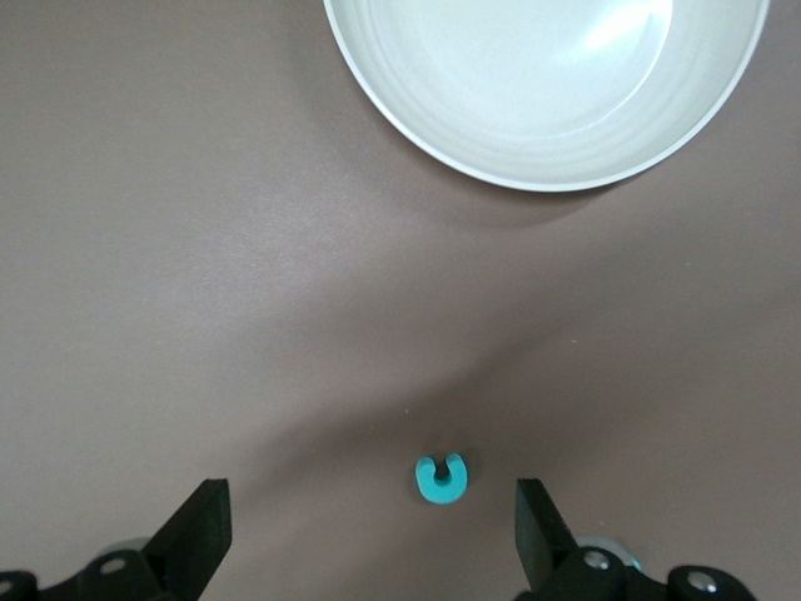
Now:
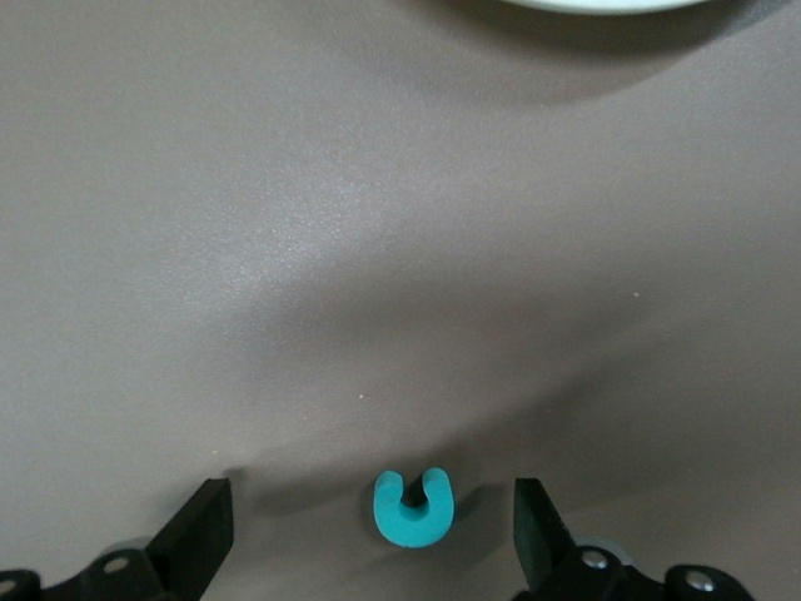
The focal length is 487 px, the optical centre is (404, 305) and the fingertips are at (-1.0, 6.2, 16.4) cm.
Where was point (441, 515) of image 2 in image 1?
[459, 482]
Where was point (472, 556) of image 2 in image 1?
[479, 508]
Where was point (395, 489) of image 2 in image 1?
[431, 468]
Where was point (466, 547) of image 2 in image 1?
[477, 502]
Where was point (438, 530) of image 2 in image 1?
[458, 492]
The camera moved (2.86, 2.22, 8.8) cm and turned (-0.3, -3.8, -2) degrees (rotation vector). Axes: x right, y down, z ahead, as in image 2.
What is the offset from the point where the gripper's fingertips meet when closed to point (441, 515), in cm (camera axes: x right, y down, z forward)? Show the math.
Same point in image 1: (459, 482)
Lens distortion: small
Corrected for the turn = (459, 482) rotated by (0.3, 3.8, 2) degrees = (486, 483)
Parallax in x = 486 - 441 = 45 px
Pixels from centre = 486 - 404 = 82 px
Depth = (focal length · move right - pixels from centre · move ahead) / parallax = (487 · 2.86 - 82 · 8.8) / 45 = (1392.82 - 721.6) / 45 = 671.22 / 45 = 14.9 cm
Right of the camera = (x - centre x) · depth / focal length = (441 - 404) · 14.9 / 487 = 1.1 cm
Down from the camera = (y - centre y) · depth / focal length = (515 - 305) · 14.9 / 487 = 6.4 cm
From the fingertips = (right, down, depth) - fingertips = (1.1, 6.4, 14.9) - (-1.0, 6.2, 16.4) = (2.1, 0.2, -1.5) cm
Between the fingers? maybe
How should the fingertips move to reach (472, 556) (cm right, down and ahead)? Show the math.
Same point in image 1: (479, 508)
Lens distortion: small
Corrected for the turn = (479, 508) rotated by (0.3, 3.8, 2) degrees = (505, 511)
Parallax in y = 511 - 556 = -45 px
Pixels from centre = 511 - 305 = 206 px
Depth = (focal length · move down - pixels from centre · move ahead) / parallax = (487 · 2.22 - 206 · 8.8) / (-45) = (1081.14 - 1812.8) / (-45) = -731.66 / (-45) = 16.3 cm
Right of the camera = (x - centre x) · depth / focal length = (472 - 404) · 16.3 / 487 = 2.3 cm
Down from the camera = (y - centre y) · depth / focal length = (556 - 305) · 16.3 / 487 = 8.4 cm
From the fingertips = (right, down, depth) - fingertips = (2.3, 8.4, 16.3) - (-1.0, 6.2, 16.4) = (3.3, 2.2, -0.1) cm
Between the fingers? no
